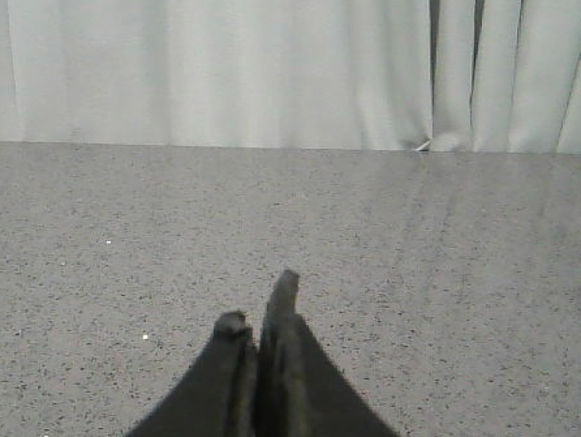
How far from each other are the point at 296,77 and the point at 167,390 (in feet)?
1.66

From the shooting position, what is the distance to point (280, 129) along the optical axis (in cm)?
82.9

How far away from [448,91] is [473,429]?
543mm

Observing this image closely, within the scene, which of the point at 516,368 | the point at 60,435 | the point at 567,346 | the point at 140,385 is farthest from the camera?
the point at 567,346

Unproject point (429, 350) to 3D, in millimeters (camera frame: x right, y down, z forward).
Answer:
(95, 91, 445)

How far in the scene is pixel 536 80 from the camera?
83.9 centimetres

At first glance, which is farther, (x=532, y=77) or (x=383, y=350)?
(x=532, y=77)

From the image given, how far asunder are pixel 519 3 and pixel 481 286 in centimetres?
43.5

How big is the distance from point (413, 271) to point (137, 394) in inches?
10.34

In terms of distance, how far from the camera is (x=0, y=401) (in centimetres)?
37.0

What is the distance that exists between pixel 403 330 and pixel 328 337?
0.06 metres

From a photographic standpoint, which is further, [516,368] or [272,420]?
[516,368]

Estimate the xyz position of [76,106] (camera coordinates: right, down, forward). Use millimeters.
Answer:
(-264, -138, 778)

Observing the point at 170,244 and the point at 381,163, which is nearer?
the point at 170,244

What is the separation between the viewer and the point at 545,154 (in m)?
0.88

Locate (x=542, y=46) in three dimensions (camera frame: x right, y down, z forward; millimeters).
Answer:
(317, -217, 821)

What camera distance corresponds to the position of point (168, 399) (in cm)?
8.6

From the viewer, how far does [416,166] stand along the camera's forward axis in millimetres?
804

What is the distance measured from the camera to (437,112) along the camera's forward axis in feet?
2.77

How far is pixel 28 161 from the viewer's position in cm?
73.1

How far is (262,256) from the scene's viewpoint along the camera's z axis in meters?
0.56

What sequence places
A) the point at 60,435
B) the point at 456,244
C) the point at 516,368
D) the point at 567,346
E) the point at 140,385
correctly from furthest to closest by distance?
the point at 456,244, the point at 567,346, the point at 516,368, the point at 140,385, the point at 60,435

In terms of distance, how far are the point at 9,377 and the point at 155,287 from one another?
13.4 centimetres
